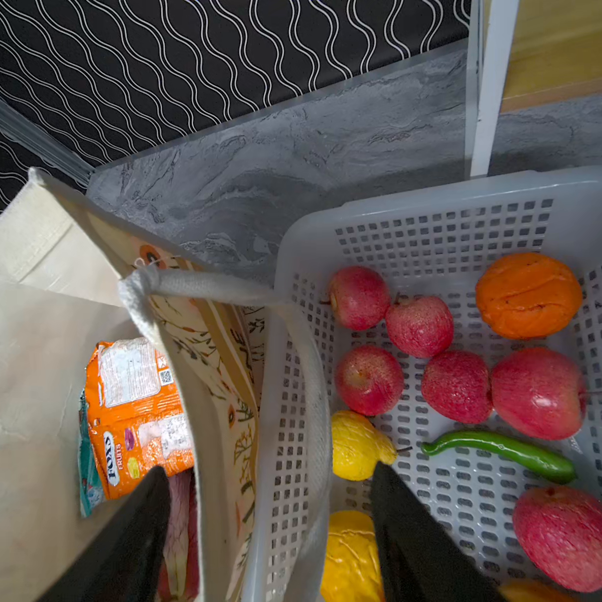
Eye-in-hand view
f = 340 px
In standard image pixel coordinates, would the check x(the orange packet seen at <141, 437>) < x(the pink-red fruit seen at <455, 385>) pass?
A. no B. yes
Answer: B
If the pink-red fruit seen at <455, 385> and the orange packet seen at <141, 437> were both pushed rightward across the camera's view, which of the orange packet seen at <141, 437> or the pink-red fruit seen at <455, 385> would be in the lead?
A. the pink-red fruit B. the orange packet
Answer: A
